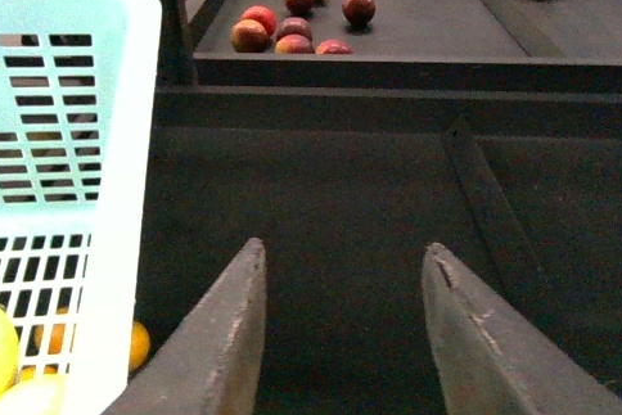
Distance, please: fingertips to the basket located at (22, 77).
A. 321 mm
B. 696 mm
A
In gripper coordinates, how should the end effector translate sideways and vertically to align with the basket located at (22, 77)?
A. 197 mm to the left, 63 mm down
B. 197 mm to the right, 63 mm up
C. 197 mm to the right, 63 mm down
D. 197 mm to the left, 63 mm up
A
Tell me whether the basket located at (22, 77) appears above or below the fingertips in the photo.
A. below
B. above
B
